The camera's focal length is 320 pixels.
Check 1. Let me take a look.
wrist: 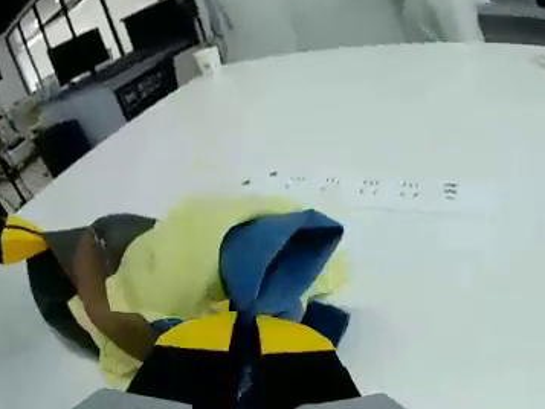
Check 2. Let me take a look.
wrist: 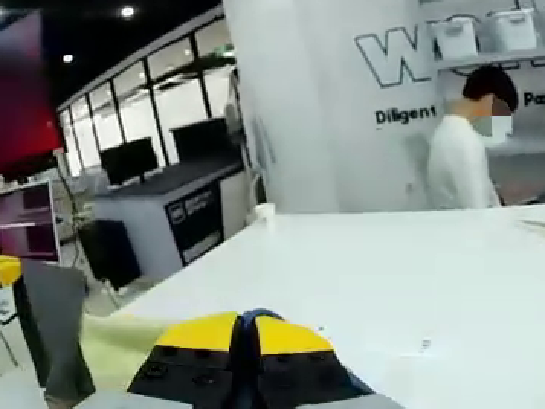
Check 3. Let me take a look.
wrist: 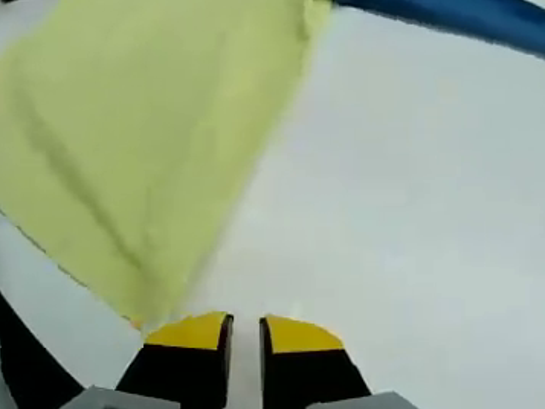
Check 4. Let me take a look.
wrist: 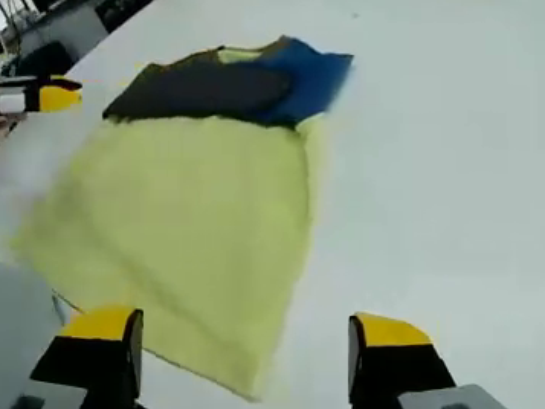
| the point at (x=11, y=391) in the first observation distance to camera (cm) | 16.5 |
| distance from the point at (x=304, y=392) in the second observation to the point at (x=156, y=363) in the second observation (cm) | 4.0 |
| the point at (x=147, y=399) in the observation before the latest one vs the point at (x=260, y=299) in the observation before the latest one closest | point at (x=147, y=399) in the observation before the latest one |
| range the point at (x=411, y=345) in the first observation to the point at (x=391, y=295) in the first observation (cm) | 5.3 |
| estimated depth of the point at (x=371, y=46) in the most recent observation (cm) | 53.8 |
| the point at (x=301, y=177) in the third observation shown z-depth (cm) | 16.0 |
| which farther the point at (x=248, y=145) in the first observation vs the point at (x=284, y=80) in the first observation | point at (x=284, y=80) in the first observation |
